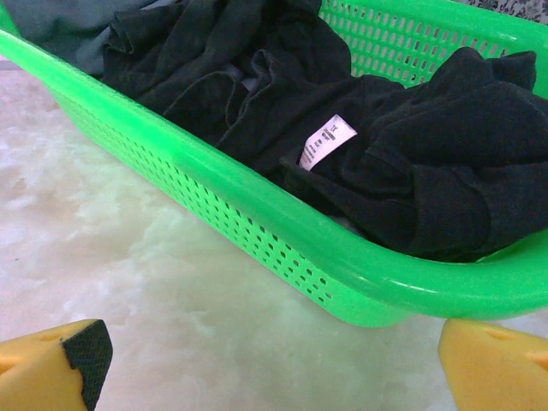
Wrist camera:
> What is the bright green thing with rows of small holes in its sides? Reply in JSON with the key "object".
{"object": "plastic basket"}
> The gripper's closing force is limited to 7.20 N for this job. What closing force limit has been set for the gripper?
The closing force limit is 7.20 N.
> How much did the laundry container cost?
Can't tell from the photo.
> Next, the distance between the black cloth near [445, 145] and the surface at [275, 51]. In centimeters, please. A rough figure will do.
16 cm
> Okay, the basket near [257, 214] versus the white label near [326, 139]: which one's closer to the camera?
the basket
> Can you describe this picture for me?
Dark clothes or cloths lie in a plastic container with small holes in its sides, resting on a pale mottled surface, with the gripper's two fingers at the bottom corners.
